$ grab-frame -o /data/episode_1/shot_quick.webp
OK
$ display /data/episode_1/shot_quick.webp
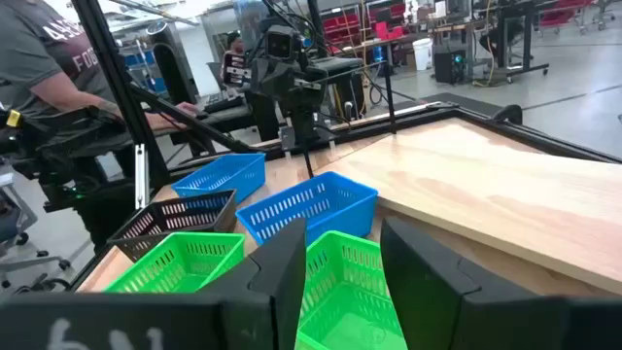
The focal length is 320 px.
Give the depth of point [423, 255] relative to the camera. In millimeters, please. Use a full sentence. Point [423, 255] is at a depth of 74 mm.
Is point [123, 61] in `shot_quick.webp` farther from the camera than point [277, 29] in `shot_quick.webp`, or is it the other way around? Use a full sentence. Of the pair point [123, 61] in `shot_quick.webp` and point [277, 29] in `shot_quick.webp`, the one farther out is point [123, 61] in `shot_quick.webp`.
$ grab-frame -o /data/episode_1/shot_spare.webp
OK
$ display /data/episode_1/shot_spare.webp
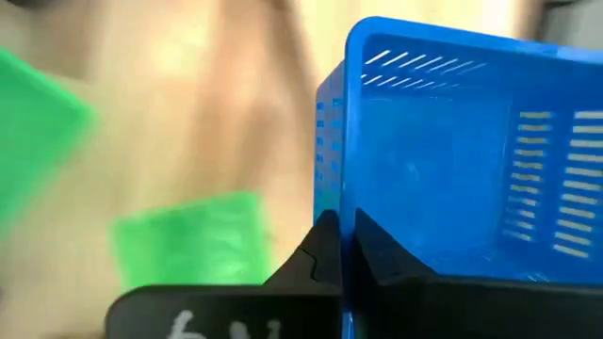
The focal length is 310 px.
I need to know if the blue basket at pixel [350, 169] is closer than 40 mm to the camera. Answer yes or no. No
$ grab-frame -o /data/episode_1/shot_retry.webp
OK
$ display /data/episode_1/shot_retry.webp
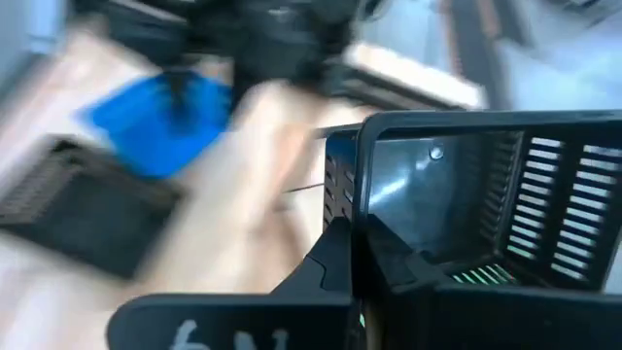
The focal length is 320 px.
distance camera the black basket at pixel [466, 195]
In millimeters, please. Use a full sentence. In this image, the depth of the black basket at pixel [466, 195] is roughly 187 mm.
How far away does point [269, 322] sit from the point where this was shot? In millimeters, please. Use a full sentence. Point [269, 322] appears at a camera distance of 35 mm.
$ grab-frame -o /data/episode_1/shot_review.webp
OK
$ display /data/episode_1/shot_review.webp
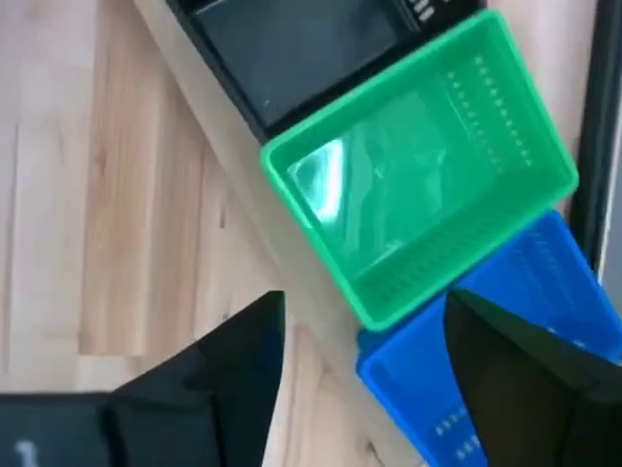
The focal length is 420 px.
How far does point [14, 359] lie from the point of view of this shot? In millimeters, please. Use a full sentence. Looking through the camera, point [14, 359] is about 295 mm away.
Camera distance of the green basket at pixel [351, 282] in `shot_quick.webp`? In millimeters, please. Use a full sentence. The z-distance from the camera to the green basket at pixel [351, 282] in `shot_quick.webp` is 310 mm.
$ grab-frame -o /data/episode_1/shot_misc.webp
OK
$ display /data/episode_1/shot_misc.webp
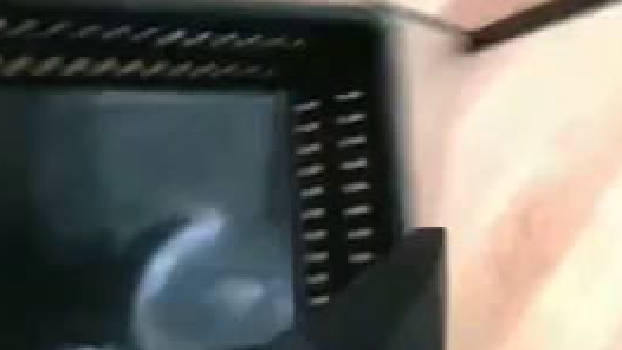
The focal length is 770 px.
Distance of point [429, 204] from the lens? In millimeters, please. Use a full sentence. The depth at point [429, 204] is 360 mm.
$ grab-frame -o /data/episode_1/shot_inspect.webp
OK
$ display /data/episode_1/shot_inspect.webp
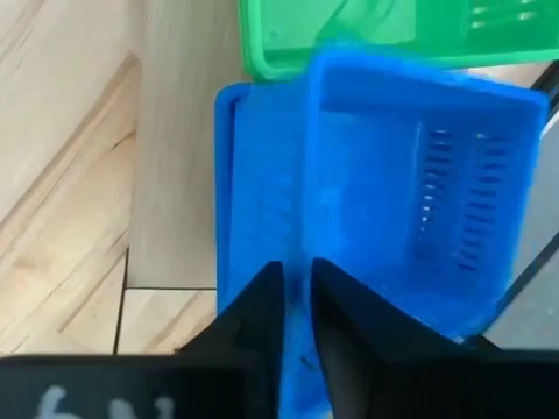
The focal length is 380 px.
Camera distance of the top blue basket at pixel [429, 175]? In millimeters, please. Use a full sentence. The z-distance from the camera to the top blue basket at pixel [429, 175] is 237 mm.
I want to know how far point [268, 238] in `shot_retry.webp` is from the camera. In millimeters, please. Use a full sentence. Along the camera's viewing axis, point [268, 238] in `shot_retry.webp` is 426 mm out.
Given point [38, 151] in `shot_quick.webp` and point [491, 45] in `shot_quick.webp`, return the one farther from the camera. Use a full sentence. Between point [38, 151] in `shot_quick.webp` and point [491, 45] in `shot_quick.webp`, the more distant from the lens is point [491, 45] in `shot_quick.webp`.
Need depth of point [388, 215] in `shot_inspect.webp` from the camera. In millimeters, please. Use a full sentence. The distance from the camera to point [388, 215] in `shot_inspect.webp` is 236 mm.
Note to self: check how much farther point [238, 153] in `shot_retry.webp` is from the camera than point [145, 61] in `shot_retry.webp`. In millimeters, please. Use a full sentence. With point [145, 61] in `shot_retry.webp` set to zero depth, point [238, 153] in `shot_retry.webp` sits at 238 mm.
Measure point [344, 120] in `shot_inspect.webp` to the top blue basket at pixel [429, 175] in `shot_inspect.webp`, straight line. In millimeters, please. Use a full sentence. The distance from point [344, 120] in `shot_inspect.webp` to the top blue basket at pixel [429, 175] in `shot_inspect.webp` is 74 mm.
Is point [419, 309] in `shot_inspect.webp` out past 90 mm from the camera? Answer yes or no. Yes
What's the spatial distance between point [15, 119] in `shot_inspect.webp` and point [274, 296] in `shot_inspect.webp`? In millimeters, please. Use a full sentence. Going straight from point [15, 119] in `shot_inspect.webp` to point [274, 296] in `shot_inspect.webp` covers 216 mm.
